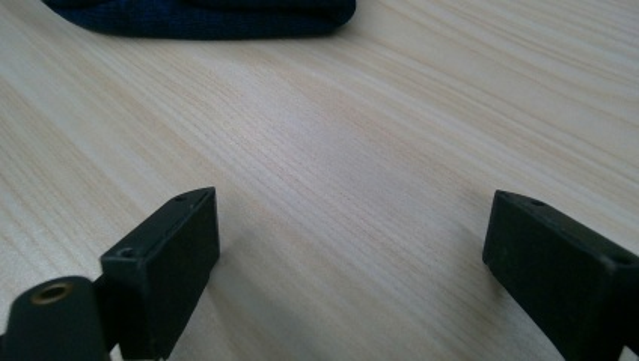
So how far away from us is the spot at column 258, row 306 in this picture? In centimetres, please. 9.8 centimetres
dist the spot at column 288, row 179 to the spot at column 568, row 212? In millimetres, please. 98 millimetres
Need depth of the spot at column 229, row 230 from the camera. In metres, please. 0.109 metres
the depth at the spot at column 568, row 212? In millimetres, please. 112 millimetres
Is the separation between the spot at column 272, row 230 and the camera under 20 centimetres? yep
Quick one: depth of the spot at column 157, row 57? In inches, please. 5.7 inches
